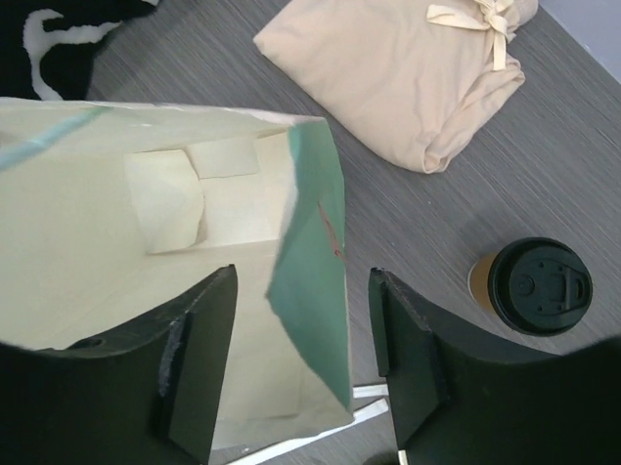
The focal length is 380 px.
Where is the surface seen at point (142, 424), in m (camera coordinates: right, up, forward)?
(-0.031, -0.035, 0.069)

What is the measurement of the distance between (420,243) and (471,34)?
0.241 m

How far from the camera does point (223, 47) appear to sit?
0.460m

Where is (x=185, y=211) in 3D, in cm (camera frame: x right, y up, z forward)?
(-12.2, 2.0, 37.3)

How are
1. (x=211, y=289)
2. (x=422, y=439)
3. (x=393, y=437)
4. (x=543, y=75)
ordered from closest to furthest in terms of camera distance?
(x=422, y=439) < (x=211, y=289) < (x=393, y=437) < (x=543, y=75)

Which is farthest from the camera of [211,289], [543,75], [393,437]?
[543,75]

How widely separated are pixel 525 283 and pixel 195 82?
0.415m

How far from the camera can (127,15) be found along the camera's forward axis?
45.6cm

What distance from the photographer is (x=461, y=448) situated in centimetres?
7.0

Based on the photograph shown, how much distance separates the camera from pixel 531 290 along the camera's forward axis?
1.077 ft

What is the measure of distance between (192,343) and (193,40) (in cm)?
46.5

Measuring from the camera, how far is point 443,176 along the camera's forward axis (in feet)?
1.450

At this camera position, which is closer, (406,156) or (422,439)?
(422,439)

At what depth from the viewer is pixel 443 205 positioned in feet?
1.441

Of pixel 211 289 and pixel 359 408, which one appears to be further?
pixel 359 408

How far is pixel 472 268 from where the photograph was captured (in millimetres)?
431

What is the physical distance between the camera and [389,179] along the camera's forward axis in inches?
17.43

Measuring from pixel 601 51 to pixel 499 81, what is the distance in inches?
5.11

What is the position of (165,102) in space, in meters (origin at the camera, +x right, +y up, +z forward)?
(-0.173, 0.156, 0.455)

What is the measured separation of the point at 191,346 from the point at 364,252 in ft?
1.164

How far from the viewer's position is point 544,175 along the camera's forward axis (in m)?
0.440

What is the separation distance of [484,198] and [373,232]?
135 millimetres
